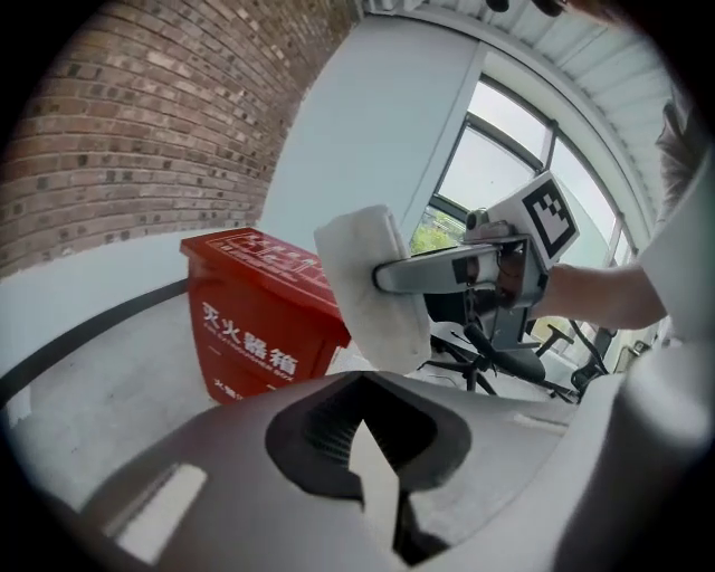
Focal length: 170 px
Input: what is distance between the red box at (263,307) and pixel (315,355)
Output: 4.2in.
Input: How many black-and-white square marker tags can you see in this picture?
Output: There is one black-and-white square marker tag.
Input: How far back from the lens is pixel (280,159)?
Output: 41.1in.
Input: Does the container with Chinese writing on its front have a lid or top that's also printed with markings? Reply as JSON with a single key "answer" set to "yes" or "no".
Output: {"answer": "yes"}
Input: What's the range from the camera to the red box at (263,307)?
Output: 8.9in.
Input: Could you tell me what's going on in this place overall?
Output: A gripper device with a marker tag on it is holding up a soft-looking white piece, with a person's arm visible behind it. Nearby is a red fire extinguisher box on a pale floor, next to a wall with brick on its upper part. Large windows on the right let in daylight, with some greenery outside.
